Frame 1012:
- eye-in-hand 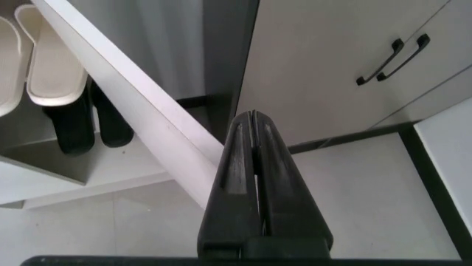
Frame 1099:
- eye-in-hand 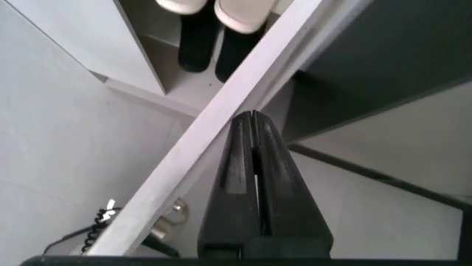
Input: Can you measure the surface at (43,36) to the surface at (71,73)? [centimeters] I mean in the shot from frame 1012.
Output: 7.5cm.
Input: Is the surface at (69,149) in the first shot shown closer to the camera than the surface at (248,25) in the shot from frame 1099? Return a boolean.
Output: False
